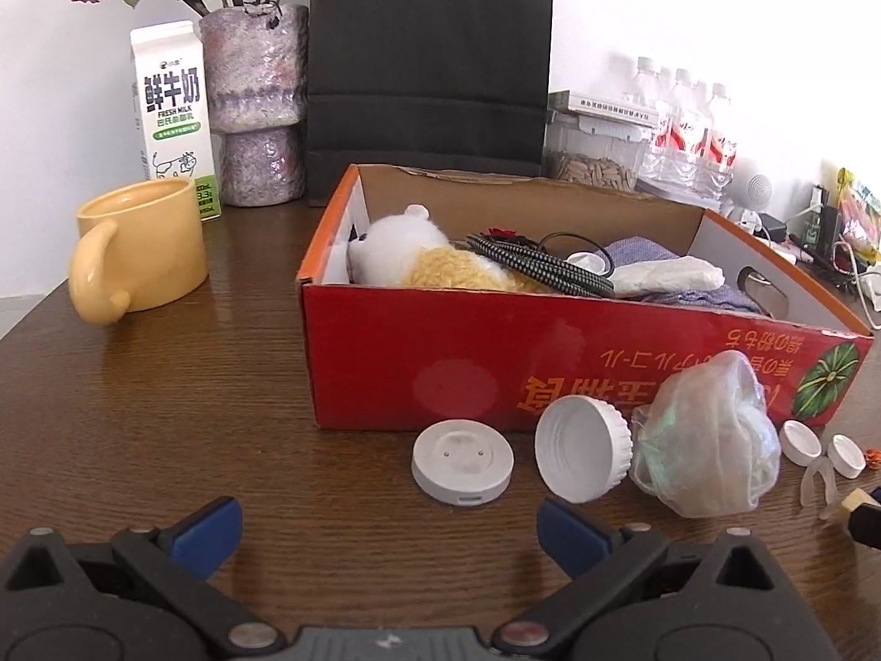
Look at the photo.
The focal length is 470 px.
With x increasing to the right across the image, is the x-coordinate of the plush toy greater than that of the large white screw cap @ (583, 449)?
no
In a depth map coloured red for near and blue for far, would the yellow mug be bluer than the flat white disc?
yes
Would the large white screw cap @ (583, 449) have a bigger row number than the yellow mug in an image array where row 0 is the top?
yes
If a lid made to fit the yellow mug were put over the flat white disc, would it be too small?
no
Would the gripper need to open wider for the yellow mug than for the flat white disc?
yes
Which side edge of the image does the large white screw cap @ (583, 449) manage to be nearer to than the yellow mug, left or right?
right
